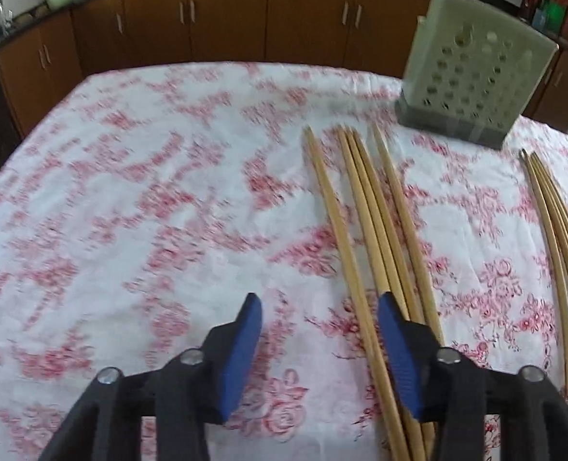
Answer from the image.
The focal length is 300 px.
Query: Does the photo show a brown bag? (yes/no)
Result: no
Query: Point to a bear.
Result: can't see any bear
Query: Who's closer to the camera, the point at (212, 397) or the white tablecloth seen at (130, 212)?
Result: the point at (212, 397)
